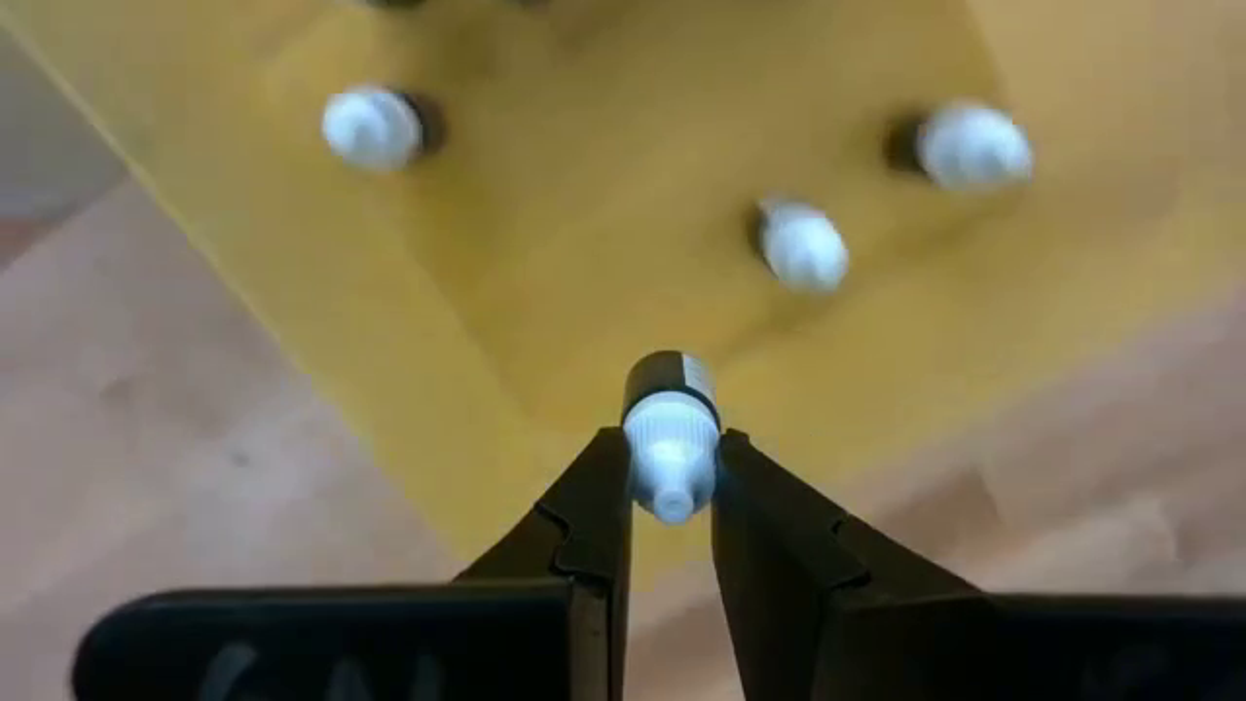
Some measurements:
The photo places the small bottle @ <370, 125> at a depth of 0.134 m.
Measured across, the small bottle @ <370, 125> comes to 0.024 m.
